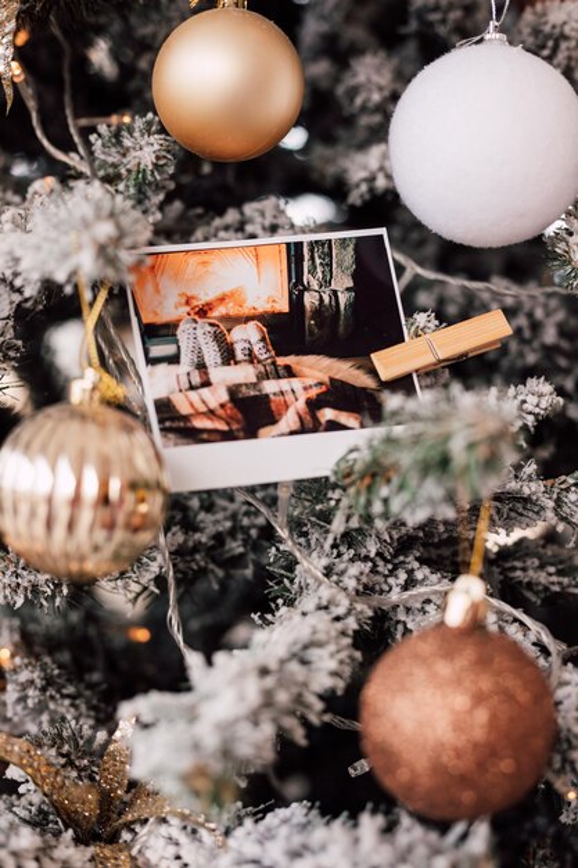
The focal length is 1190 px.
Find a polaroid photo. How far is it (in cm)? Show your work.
Pixel: (265, 354)
Opposite edges: (154, 429), (392, 265)
Span in the image = √((392 − 154)² + (429 − 265)²) = 289 px
True span ≈ 11.4 cm
Depth = focal length × true span ÷ span in the image = 1190 × 11.4 ÷ 289 = 46.9 cm
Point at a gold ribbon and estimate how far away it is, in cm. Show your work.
Pixel: (90, 343)
Opposite edges: (81, 275), (110, 402)
Span in the image = √((110 − 81)² + (402 − 275)²) = 130 px
True span ≈ 4.7 cm
Depth = focal length × true span ÷ span in the image = 1190 × 4.7 ÷ 130 = 43.0 cm
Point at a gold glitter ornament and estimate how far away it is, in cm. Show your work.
Pixel: (458, 718)
Opposite edges: (455, 594), (460, 818)
Span in the image = √((460 − 455)² + (818 − 594)²) = 224 px
True span ≈ 7.3 cm
Depth = focal length × true span ÷ span in the image = 1190 × 7.3 ÷ 224 = 38.8 cm
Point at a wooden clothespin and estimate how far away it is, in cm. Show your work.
Pixel: (442, 347)
Opposite edges: (376, 368), (509, 323)
Span in the image = √((509 − 376)² + (368 − 323)²) = 140 px
True span ≈ 5.6 cm
Depth = focal length × true span ÷ span in the image = 1190 × 5.6 ÷ 140 = 47.6 cm
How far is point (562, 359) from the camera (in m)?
0.612
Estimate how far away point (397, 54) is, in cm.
60.1
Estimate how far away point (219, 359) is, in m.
0.467
